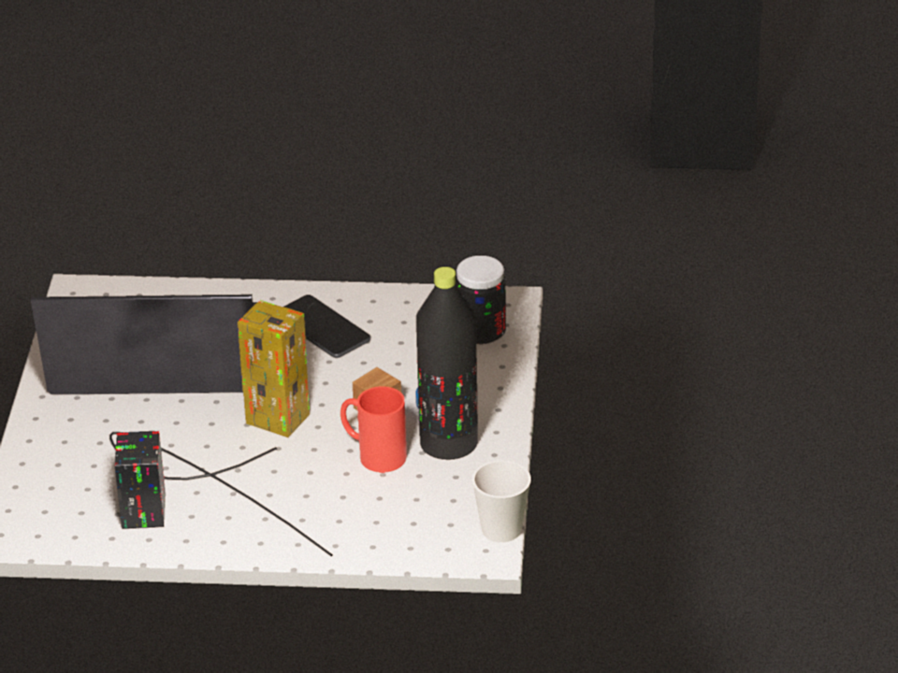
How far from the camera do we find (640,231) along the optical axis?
6207mm

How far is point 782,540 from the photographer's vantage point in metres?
5.38

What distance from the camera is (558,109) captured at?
660.6cm

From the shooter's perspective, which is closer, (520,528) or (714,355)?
(520,528)

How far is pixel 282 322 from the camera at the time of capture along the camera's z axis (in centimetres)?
419.0

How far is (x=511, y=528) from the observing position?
4.07 metres

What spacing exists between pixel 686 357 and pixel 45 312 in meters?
1.94

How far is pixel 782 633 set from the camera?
16.987ft

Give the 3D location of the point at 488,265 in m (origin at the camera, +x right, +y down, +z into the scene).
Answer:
(0.062, -0.110, 4.418)

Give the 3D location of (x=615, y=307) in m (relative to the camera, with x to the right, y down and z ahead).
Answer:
(0.351, -0.062, 5.986)

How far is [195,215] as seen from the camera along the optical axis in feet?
20.63

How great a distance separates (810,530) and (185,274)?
152.2 centimetres

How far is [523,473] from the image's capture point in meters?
4.07

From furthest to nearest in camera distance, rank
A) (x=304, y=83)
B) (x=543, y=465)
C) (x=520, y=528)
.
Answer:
(x=304, y=83) → (x=543, y=465) → (x=520, y=528)

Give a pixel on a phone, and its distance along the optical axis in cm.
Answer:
(328,327), 448.8 cm

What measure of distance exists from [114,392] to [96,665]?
0.93 m

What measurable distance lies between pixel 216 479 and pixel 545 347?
1772mm

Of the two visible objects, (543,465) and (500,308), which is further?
(543,465)
